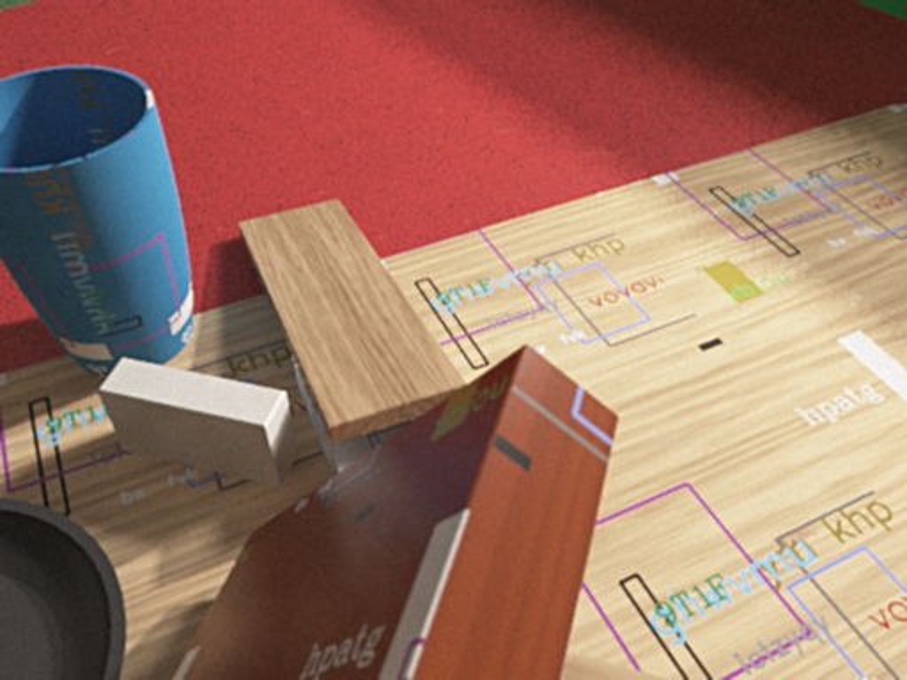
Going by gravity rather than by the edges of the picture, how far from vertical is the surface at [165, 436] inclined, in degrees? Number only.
0
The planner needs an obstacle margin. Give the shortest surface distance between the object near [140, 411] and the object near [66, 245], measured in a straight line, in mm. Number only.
20
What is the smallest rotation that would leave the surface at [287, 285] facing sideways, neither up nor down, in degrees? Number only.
80
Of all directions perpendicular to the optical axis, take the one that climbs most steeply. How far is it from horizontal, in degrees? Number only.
45
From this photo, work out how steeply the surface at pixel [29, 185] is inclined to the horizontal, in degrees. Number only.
90
